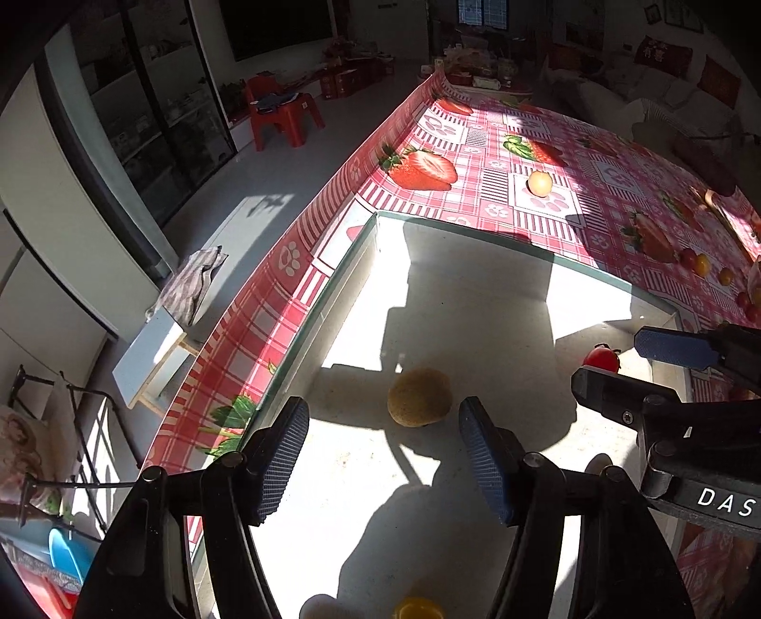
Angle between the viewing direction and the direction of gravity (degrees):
35°
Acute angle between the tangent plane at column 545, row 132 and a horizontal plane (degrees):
0°
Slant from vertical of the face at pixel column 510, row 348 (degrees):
89°
